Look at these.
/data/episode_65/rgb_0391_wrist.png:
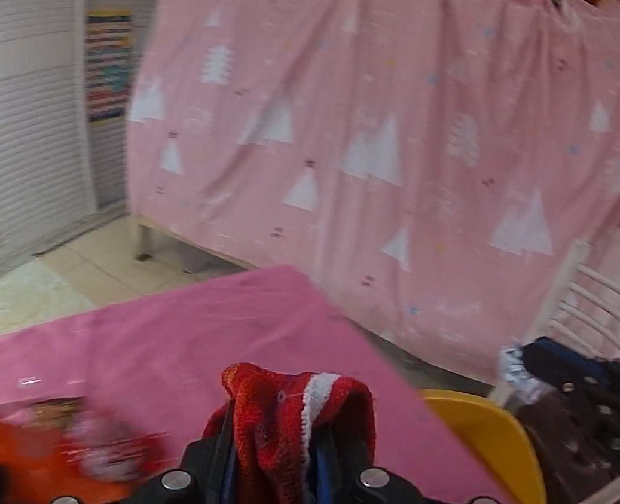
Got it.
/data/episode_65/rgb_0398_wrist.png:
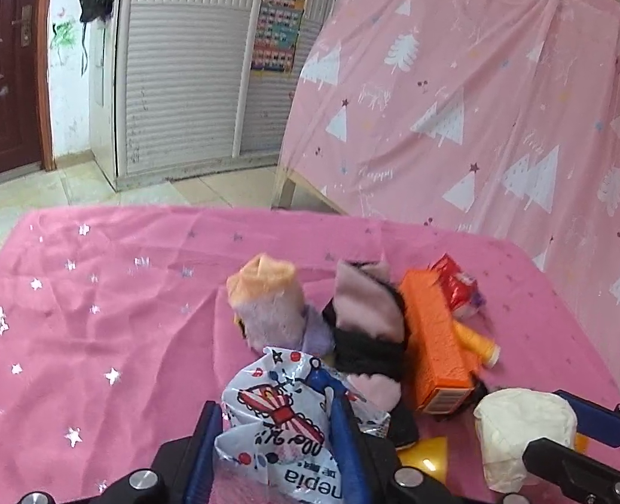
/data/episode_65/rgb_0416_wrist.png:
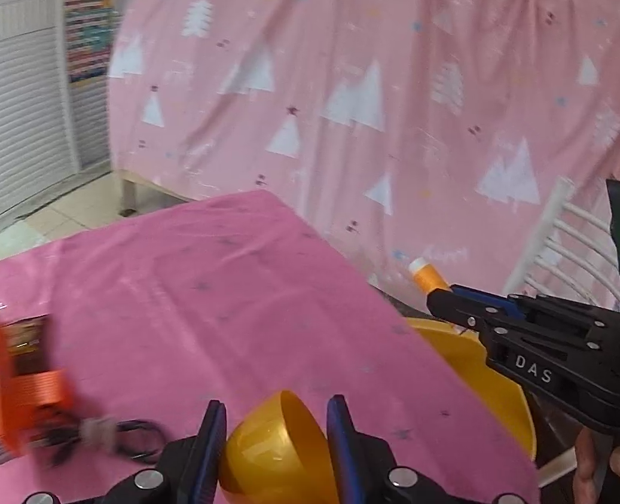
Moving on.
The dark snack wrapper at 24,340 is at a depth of 18.6 centimeters.
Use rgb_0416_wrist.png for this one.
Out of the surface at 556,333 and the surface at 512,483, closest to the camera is the surface at 556,333.
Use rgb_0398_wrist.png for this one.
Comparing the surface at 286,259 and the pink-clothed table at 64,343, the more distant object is the surface at 286,259.
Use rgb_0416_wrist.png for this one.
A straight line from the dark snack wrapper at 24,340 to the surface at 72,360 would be 3.8 centimeters long.
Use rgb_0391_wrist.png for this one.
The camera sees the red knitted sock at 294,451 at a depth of 8.2 centimeters.
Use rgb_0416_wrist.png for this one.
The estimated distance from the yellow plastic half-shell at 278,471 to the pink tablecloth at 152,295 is 21.3 centimeters.
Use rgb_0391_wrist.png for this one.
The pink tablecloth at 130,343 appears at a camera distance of 28.1 centimeters.
